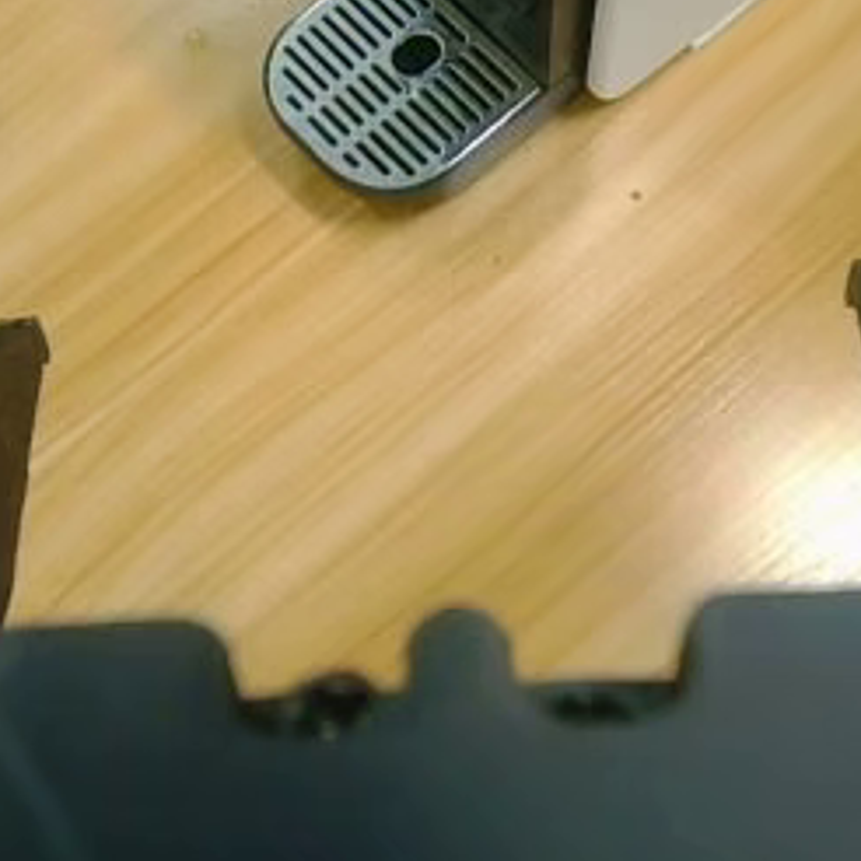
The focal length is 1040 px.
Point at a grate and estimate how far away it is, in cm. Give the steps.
Position in the image: (390, 85)
Edge pixels: (326, 163), (459, 15)
Apparent size = sqrt((459 - 326)^2 + (163 - 15)^2) = 199 px
True size: about 7.2 cm
Depth = focal length * true size / apparent size = 1040 * 7.2 / 199 = 37.6 cm
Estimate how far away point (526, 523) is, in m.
0.342
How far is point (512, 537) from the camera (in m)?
0.341
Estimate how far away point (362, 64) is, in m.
0.365
